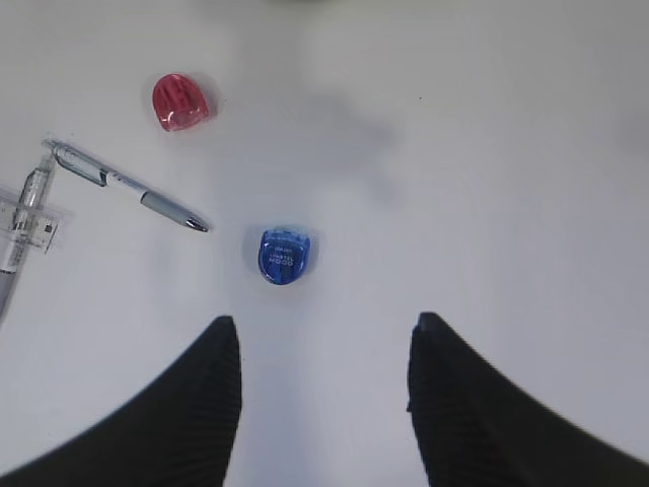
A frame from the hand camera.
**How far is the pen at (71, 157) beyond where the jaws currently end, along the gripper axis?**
approx. 287 millimetres

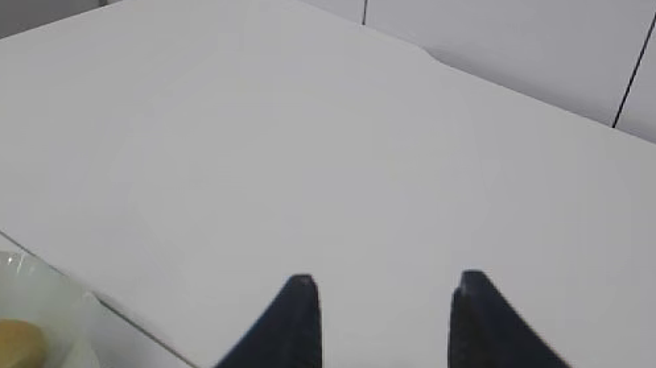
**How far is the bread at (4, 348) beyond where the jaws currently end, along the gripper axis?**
approx. 223 millimetres

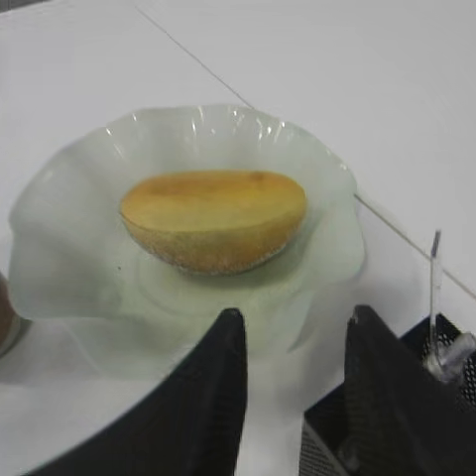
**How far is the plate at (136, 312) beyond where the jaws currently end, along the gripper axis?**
approx. 166 millimetres

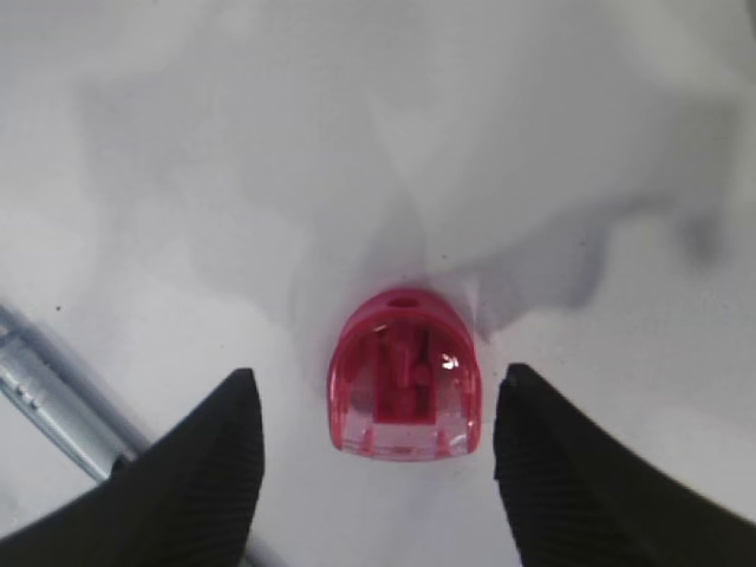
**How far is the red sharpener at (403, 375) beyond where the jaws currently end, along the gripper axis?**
approx. 12 millimetres

